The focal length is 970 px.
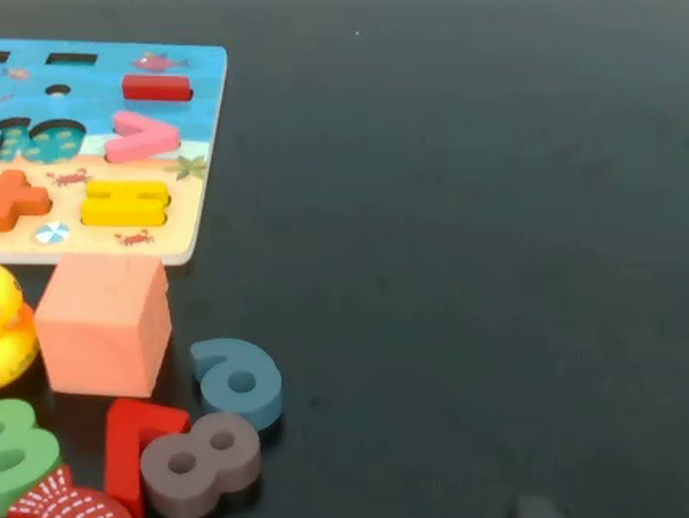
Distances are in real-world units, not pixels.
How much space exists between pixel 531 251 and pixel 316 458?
0.117 m

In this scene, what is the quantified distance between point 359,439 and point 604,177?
0.159 m

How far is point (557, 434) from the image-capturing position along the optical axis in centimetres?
27.1

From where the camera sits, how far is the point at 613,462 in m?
0.266

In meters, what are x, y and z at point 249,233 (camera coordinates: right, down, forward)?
(-0.032, -0.009, 0.333)

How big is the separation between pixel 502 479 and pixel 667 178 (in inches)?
6.26

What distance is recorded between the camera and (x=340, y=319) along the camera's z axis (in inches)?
12.03

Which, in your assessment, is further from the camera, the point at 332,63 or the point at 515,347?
the point at 332,63

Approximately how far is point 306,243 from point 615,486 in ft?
0.425

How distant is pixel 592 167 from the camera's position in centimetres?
37.3

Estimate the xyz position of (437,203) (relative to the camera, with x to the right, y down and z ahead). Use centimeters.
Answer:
(3.4, -2.0, 35.2)

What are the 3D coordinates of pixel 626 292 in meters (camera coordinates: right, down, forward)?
(0.092, 0.011, 0.318)

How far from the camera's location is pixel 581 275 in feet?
1.062

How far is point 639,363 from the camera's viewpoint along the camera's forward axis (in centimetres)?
29.6

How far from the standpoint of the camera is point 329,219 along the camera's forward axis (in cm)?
34.2

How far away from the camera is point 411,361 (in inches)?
11.48

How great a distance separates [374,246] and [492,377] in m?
0.068

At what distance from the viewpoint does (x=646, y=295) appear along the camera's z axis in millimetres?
317

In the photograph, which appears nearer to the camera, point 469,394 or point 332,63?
point 469,394

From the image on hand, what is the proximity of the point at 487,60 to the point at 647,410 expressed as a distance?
8.16 inches
